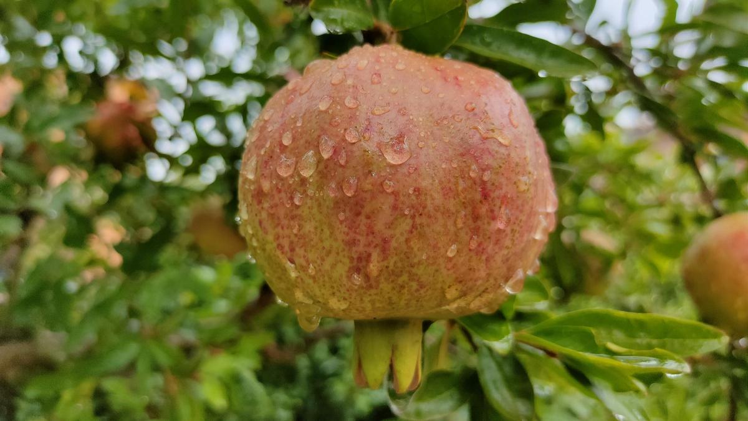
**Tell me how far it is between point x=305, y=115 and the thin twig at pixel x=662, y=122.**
6.9 inches

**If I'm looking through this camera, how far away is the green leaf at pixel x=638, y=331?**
7.9 inches

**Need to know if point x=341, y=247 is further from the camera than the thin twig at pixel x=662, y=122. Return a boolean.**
false

